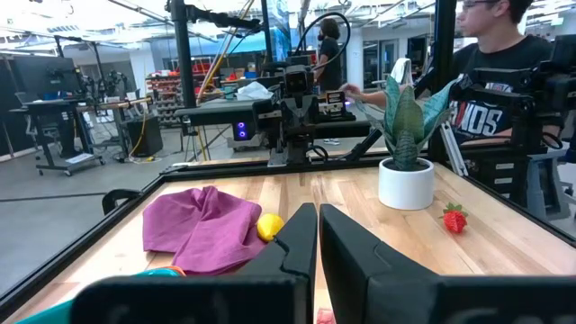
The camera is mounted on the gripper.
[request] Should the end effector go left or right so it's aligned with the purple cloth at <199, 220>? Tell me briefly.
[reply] Left, I think.
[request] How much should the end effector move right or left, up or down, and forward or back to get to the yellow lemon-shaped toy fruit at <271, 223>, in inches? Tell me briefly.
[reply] 1.5 in to the left, 6.7 in down and 10.8 in forward.
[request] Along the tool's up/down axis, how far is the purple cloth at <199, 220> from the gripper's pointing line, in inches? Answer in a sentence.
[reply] Shift 8.2 in down to line up.
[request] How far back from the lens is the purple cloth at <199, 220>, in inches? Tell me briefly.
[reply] 19.9 in or so.
